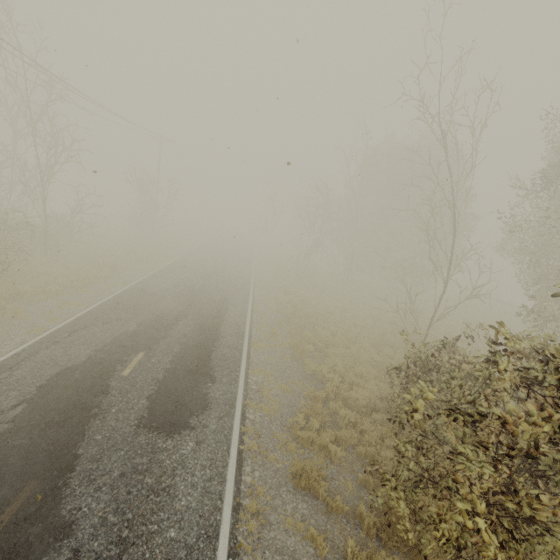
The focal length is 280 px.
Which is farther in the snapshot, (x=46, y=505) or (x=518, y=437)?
(x=46, y=505)

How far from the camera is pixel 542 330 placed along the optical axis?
12.9 metres

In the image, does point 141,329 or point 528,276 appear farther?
point 528,276

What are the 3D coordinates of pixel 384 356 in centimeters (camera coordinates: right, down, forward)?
(499, 366, 1337)

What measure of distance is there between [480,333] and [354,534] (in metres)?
20.8

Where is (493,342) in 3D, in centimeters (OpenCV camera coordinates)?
(327, 96, 428)

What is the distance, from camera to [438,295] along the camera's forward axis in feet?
114

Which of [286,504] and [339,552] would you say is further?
[286,504]

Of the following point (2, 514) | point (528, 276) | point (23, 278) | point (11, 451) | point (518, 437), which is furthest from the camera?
point (528, 276)

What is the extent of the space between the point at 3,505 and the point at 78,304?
1001 centimetres

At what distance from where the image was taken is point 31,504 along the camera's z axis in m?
4.88

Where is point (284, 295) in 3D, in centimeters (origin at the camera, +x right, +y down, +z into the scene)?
(35, 113, 2064)

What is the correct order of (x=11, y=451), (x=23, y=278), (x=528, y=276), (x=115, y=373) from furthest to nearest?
(x=528, y=276), (x=23, y=278), (x=115, y=373), (x=11, y=451)

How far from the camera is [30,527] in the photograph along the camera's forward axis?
4.57 metres

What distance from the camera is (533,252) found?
15695 millimetres

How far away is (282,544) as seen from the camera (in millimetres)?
5285

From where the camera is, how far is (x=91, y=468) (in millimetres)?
5688

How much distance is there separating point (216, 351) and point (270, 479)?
5.53 meters

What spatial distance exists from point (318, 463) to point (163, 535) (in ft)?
12.6

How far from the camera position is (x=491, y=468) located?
3195mm

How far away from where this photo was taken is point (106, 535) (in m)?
4.68

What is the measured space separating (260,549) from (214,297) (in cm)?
1321
